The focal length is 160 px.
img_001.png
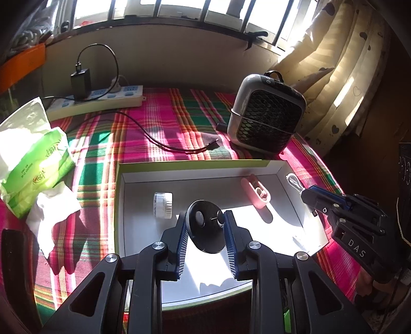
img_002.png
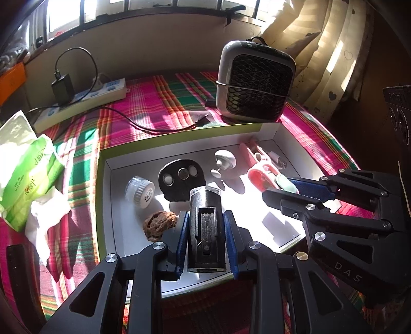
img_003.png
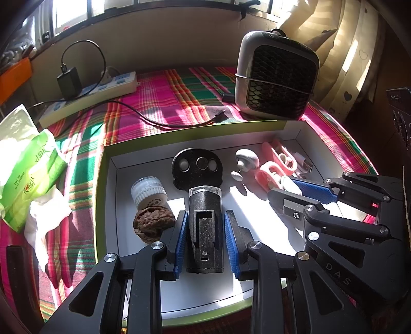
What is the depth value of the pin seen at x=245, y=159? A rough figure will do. 145mm
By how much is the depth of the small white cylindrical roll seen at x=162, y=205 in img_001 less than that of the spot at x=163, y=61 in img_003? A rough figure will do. 218mm
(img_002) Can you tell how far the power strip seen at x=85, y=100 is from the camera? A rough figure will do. 234mm
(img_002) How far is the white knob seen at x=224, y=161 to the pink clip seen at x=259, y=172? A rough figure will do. 46mm
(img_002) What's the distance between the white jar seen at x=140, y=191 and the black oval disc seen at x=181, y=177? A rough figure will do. 40mm
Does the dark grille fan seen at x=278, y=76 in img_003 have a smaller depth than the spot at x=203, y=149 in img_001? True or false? True
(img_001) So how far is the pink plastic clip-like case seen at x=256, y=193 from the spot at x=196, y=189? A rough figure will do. 79mm
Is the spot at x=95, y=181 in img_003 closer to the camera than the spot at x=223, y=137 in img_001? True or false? True
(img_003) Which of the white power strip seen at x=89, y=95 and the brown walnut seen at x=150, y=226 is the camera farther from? The white power strip
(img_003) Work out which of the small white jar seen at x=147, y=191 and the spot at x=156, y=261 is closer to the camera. The spot at x=156, y=261
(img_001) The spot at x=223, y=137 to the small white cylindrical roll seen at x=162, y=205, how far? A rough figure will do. 186mm
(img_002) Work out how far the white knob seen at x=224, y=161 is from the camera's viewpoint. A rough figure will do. 170mm
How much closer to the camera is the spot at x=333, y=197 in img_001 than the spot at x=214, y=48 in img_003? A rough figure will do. 239mm
